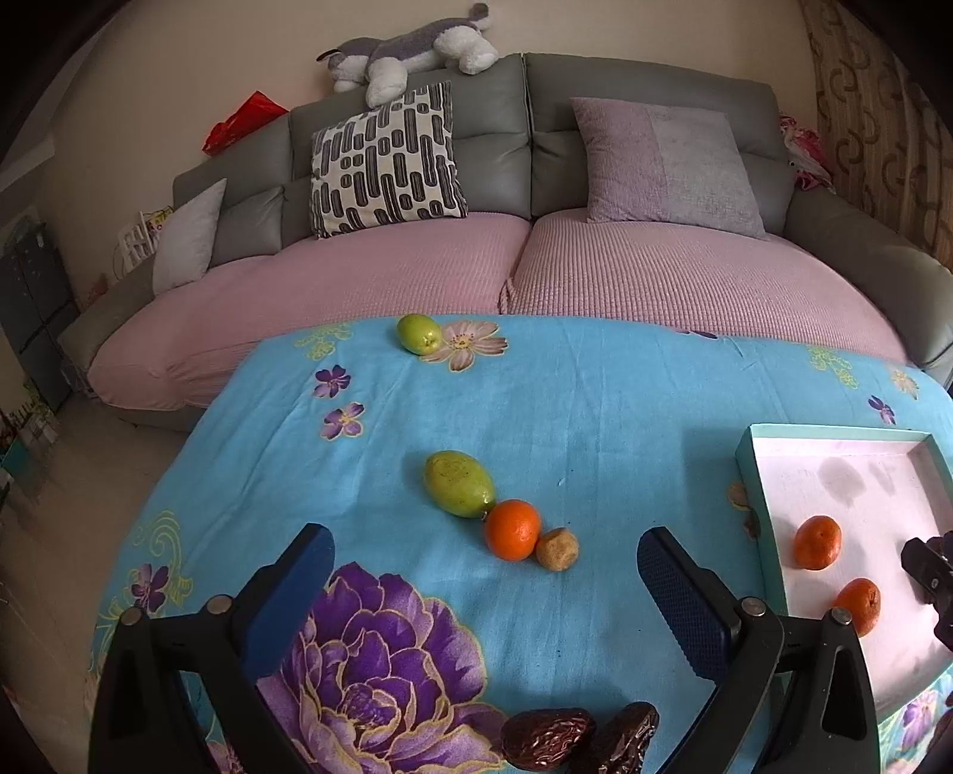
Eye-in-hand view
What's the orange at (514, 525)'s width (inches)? 1.2
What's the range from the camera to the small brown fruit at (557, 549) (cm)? 18.8
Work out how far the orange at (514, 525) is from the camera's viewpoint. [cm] 19.6
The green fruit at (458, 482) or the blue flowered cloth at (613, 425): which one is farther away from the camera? blue flowered cloth
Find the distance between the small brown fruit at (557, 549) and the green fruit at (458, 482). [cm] 7.1
